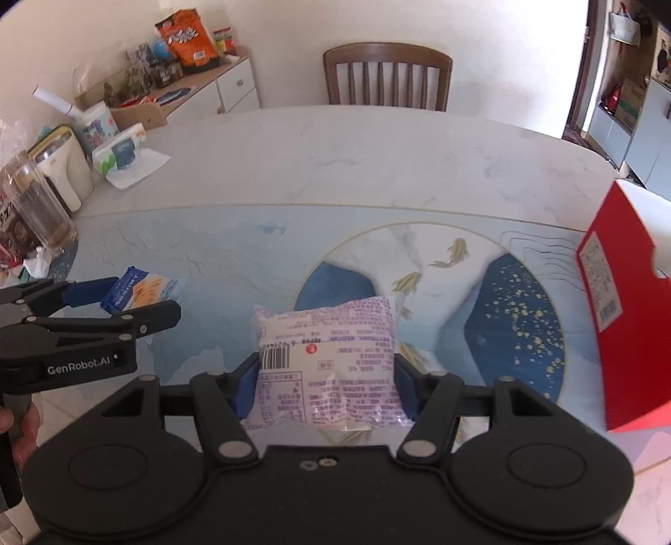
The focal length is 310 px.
From this vantage point, how far off is the mat located at (x=210, y=260) (cm)? No need to be exact. Answer in JSON.
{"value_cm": 31}
What depth does the camera see the purple-printed packet located at (x=331, y=365) at (cm)? No need to be exact. Answer in JSON.
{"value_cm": 12}
Does point (x=426, y=139) fall at a range of less than 30 centimeters from the camera? Answer in JSON.
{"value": false}
Point (x=390, y=255) and point (x=251, y=211): which of them is farther from the lens? Answer in JSON.
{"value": "point (x=251, y=211)"}
What's nearer the camera in this picture, point (x=264, y=131) or point (x=489, y=273)? Answer in JSON.
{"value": "point (x=489, y=273)"}
distance camera point (x=532, y=224)
[cm] No need to be exact. Answer in JSON.
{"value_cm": 30}
How far away from the viewer does point (x=527, y=366) sit (cm)? No need to be exact. Answer in JSON.
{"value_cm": 21}
